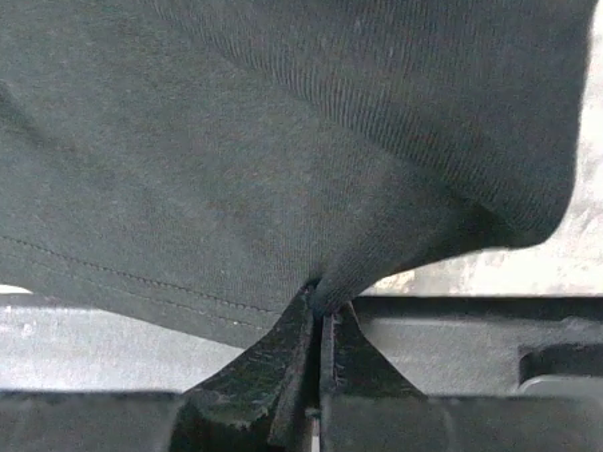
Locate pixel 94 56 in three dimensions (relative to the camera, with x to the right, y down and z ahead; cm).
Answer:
(-4.5, -3.7, 11.9)

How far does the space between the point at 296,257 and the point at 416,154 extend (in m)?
0.050

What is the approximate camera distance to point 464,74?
3.64 inches

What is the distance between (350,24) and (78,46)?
0.063m

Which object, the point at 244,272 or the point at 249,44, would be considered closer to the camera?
the point at 249,44

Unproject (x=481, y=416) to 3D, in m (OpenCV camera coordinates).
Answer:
(0.011, 0.012, 0.032)

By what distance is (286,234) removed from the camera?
13.7 cm

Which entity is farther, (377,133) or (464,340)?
(464,340)

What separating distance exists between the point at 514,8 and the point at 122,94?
0.085 meters

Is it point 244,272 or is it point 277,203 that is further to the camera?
point 244,272

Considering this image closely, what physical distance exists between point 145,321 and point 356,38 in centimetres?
12.8

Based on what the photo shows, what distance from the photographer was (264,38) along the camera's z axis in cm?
9.8

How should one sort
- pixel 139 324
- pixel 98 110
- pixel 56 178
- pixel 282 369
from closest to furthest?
pixel 282 369 < pixel 98 110 < pixel 56 178 < pixel 139 324

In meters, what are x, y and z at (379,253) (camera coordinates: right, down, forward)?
(0.019, 0.007, 0.130)

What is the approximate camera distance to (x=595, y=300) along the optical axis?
12.5 cm

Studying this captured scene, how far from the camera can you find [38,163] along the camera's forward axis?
0.148 meters

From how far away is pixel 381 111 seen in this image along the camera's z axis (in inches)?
3.92

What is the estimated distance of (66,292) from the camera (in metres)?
0.185

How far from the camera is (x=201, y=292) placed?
6.52 inches

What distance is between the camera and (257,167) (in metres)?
0.126

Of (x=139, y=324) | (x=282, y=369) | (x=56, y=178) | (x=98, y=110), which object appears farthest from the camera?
(x=139, y=324)
